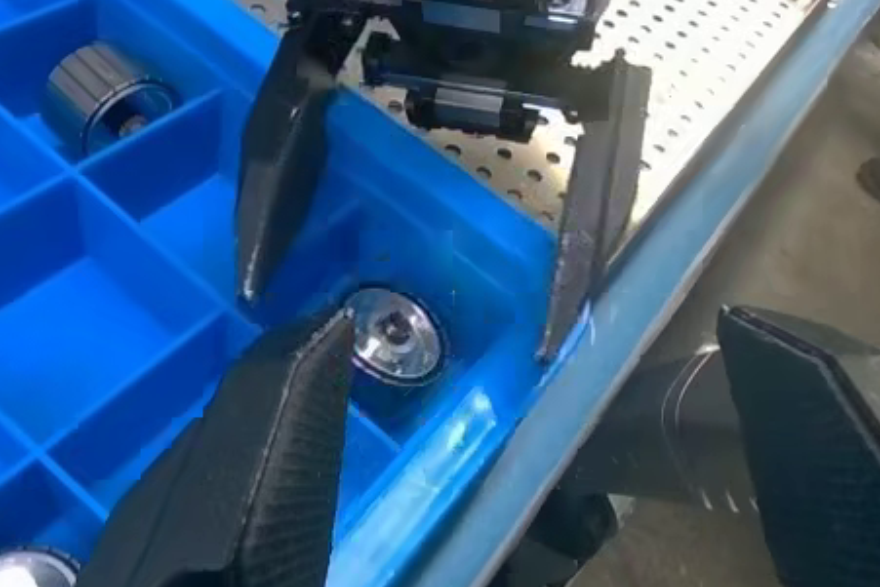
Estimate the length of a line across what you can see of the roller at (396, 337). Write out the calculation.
Physical size ~ 2.7 cm
Edges: (391, 292), (403, 385)
Size in pixels = sqrt((403 - 391)**2 + (385 - 292)**2) = 94 px
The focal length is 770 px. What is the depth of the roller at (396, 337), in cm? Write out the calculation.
Depth = focal length * physical size / size in pixels = 770 * 2.7 / 94 = 22.1 cm
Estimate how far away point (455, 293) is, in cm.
21.3
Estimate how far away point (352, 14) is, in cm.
19.7
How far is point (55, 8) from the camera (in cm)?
22.8
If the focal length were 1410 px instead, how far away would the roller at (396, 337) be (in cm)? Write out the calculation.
Depth = focal length * physical size / size in pixels = 1410 * 2.7 / 94 = 40.5 cm
